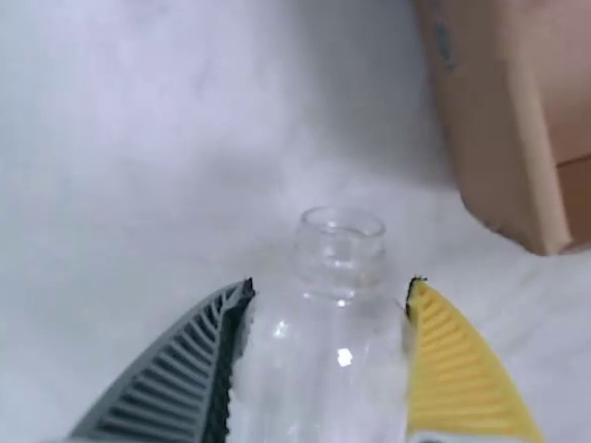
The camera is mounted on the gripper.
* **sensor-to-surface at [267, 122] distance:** 13.1 cm
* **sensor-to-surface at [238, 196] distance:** 13.6 cm
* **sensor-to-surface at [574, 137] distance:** 12.4 cm
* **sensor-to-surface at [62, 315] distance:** 15.0 cm
